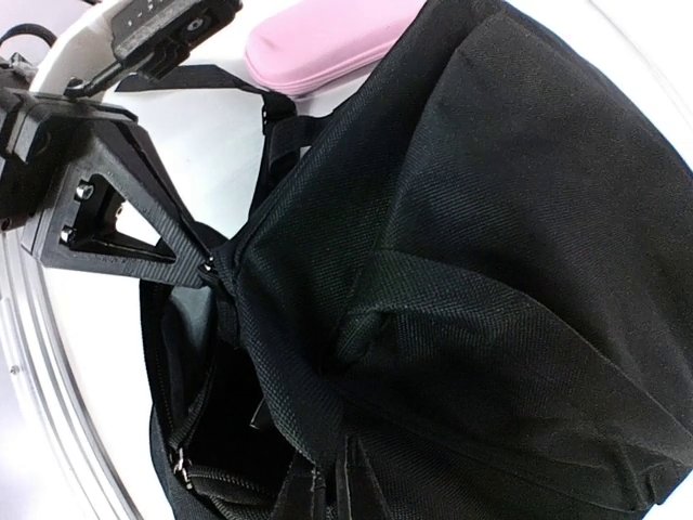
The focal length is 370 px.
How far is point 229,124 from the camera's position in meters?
0.325

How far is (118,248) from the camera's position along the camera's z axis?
0.143 metres

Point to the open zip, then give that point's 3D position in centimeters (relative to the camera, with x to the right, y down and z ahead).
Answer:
(179, 467), at (-6.7, 8.7, 13.1)

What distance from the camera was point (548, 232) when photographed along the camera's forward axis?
0.163 meters

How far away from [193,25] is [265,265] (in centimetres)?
10.3

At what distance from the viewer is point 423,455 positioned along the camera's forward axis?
0.150 metres

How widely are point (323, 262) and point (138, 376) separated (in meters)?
0.240

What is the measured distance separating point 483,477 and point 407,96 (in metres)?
0.189

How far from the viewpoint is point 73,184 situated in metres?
0.119

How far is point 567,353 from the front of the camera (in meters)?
0.146

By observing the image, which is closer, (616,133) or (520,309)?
(520,309)

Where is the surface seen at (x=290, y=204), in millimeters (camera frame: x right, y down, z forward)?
(-20, -23, 151)

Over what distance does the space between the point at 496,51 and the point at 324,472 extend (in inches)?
8.57

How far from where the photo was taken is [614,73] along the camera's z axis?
11.58 inches

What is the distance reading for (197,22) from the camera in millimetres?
119

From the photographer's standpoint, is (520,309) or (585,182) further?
(585,182)

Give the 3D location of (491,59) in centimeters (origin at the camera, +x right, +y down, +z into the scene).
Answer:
(8.6, -11.4, 17.7)
